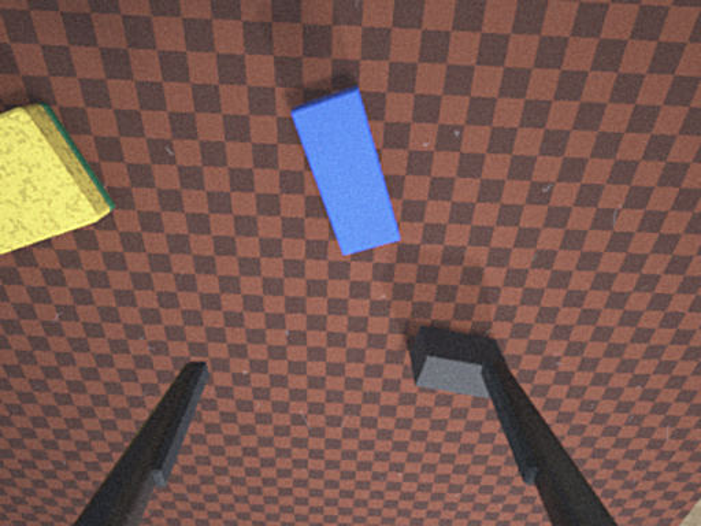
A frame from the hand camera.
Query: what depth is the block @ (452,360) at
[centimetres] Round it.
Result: 30 centimeters
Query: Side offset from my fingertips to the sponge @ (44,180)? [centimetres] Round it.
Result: 19 centimeters to the left
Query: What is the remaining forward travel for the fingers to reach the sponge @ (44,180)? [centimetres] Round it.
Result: 16 centimeters
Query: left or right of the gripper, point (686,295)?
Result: right
